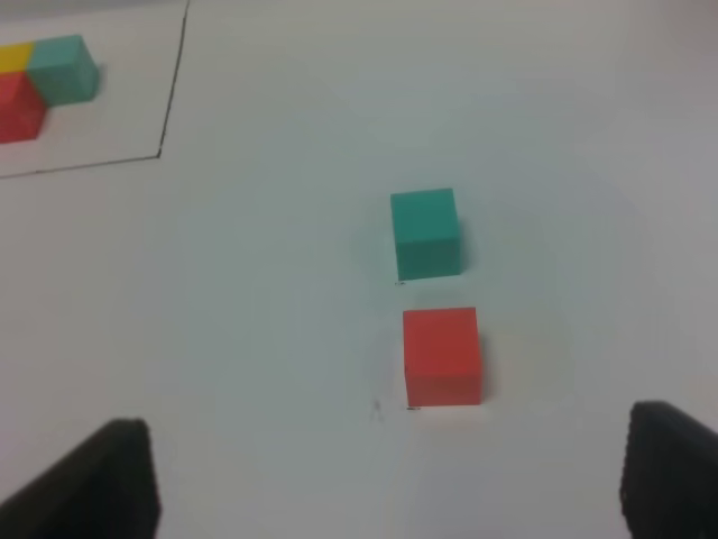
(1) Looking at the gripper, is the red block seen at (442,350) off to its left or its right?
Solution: right
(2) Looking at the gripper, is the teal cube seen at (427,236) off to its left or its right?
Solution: right
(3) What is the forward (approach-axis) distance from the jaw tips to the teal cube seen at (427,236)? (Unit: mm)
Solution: roughly 271 mm
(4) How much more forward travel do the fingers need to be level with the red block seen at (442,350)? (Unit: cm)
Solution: roughly 20.4 cm
